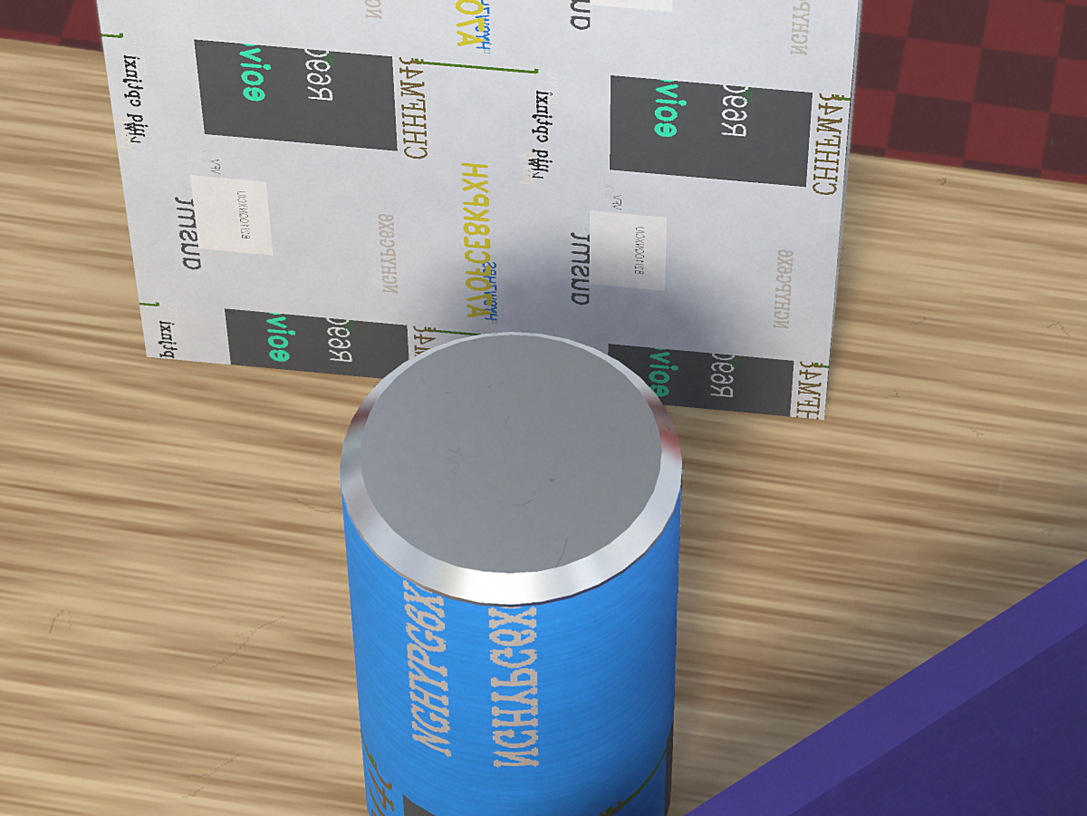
How far away from the viewer does the spot at 832,50 sit? A rough figure will do. Say it as you would aloud.
Seven hundred ninety-seven millimetres.
Estimate how far from the lens the can near 514,582 is. A rough figure will do. Say it as you would aloud.
Seven hundred sixteen millimetres.
how far away is the spot at 329,488 from the camera in this shot
A rough figure will do. Say it as you would aloud.
Eight hundred eighty-four millimetres.
The spot at 458,114 is how far from the camera? A rough figure will do. Say it as you would aloud.
Eight hundred twenty-seven millimetres.
